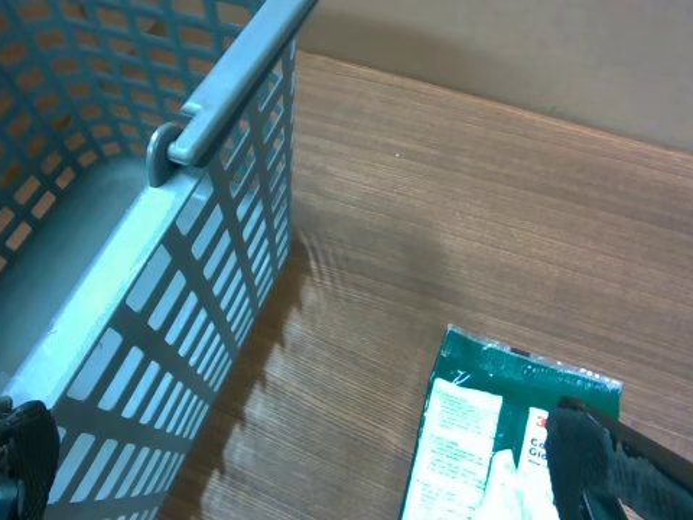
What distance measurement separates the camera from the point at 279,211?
12.58 inches

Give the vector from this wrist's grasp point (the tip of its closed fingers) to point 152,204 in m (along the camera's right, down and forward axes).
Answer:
(-0.051, -0.052, 0.047)

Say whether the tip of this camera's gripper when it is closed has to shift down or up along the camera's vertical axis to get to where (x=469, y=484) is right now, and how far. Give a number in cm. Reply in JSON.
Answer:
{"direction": "down", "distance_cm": 12.7}

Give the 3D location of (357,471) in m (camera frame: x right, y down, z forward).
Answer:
(0.008, 0.162, 0.359)

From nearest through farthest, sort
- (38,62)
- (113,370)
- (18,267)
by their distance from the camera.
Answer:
1. (113,370)
2. (38,62)
3. (18,267)

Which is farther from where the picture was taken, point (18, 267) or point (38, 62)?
point (18, 267)

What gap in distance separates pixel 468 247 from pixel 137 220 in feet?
1.17

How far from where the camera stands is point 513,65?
49.3 centimetres

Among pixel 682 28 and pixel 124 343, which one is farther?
pixel 682 28

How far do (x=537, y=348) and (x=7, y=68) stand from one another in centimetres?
47.7

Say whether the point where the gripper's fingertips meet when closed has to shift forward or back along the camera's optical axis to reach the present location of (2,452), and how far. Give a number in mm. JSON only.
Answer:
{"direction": "back", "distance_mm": 25}

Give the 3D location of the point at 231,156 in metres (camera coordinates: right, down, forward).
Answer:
(-0.051, -0.046, 0.204)

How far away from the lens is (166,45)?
314 millimetres

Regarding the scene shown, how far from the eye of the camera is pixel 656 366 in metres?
0.40

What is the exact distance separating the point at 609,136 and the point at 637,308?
0.19 metres

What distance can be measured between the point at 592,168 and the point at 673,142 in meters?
0.08

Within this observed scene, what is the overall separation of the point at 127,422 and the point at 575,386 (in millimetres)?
336

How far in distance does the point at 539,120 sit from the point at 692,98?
0.13 m

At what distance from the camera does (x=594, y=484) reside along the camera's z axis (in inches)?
3.30

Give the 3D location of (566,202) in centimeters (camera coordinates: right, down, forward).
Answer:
(21.1, -5.5, 47.2)

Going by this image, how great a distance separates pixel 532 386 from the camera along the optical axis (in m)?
0.38

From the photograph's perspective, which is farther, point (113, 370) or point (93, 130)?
point (93, 130)

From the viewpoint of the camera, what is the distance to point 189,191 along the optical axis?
0.14 meters

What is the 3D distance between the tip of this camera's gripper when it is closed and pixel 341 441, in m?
0.29

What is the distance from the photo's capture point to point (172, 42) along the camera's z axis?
1.016 feet

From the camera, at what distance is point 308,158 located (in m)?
0.50

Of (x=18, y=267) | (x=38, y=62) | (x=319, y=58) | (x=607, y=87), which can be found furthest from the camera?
(x=319, y=58)
